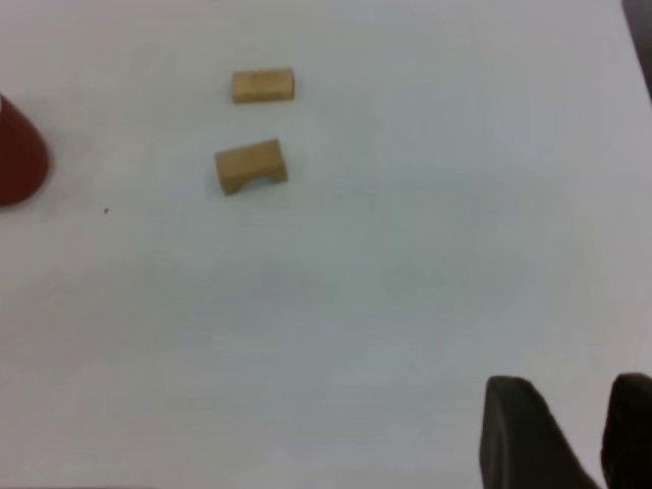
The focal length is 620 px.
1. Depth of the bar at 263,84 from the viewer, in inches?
Close to 26.2 inches.
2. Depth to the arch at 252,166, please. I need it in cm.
Roughly 58.1 centimetres from the viewpoint.
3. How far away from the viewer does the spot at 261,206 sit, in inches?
About 24.0 inches from the camera.
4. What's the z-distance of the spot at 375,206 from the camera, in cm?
About 60.3 centimetres from the camera.
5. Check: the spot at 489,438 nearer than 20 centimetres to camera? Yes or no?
yes
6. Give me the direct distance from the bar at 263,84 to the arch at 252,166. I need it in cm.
Straight line: 13.0 centimetres.
